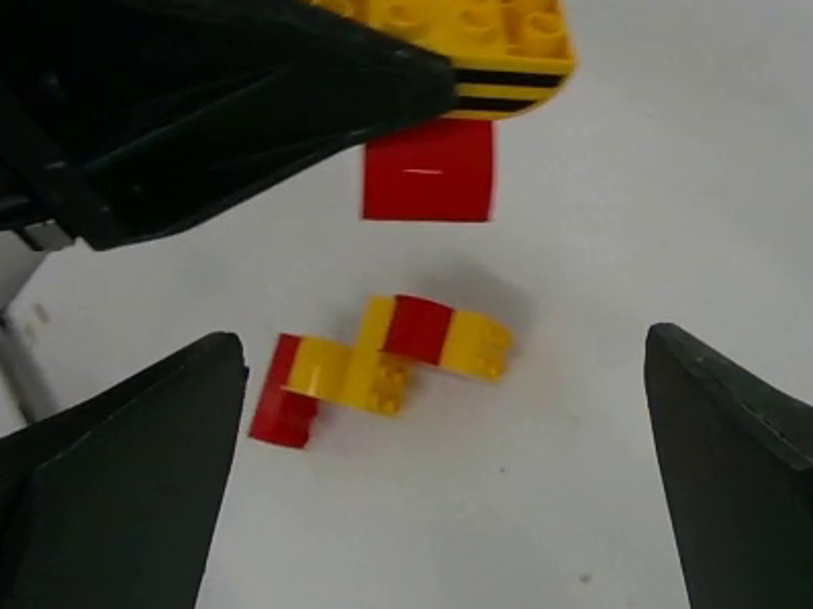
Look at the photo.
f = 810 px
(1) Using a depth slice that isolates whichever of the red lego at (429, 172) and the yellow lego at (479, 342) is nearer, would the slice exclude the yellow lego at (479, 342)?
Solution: yes
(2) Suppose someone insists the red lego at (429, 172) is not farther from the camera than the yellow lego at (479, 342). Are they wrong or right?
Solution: right
